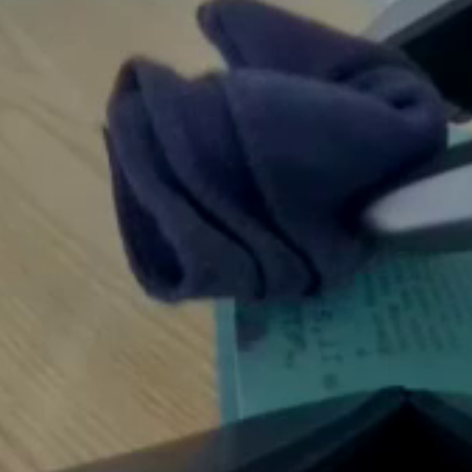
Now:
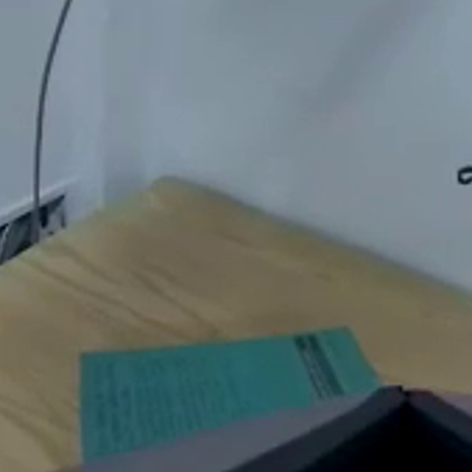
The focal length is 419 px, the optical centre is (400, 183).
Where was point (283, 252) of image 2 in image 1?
hidden
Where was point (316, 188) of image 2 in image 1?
out of view
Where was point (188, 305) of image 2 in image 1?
hidden
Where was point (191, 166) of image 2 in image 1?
out of view
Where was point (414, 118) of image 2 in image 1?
out of view
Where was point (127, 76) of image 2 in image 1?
out of view
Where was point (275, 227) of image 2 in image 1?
hidden
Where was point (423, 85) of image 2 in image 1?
out of view
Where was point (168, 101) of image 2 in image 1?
out of view
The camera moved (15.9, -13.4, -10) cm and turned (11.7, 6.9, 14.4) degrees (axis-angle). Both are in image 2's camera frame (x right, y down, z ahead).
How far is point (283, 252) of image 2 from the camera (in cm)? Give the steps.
Same point in image 1: hidden, so can't triangulate
Estimated depth: about 57.7 cm
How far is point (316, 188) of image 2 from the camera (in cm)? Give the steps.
Same point in image 1: out of view, so can't triangulate
Estimated depth: about 63.0 cm
